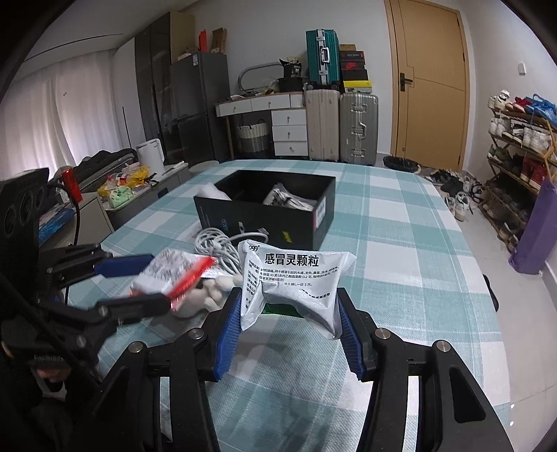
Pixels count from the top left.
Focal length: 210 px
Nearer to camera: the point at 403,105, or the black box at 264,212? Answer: That would be the black box at 264,212.
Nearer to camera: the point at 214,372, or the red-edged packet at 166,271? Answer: That would be the point at 214,372.
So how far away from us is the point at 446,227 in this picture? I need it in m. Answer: 0.307 m.
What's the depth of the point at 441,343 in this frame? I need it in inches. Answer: About 2.4 in from the camera.
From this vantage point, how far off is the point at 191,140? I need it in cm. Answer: It's 217.0 cm away.
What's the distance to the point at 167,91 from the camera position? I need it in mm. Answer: 1841 mm or so.
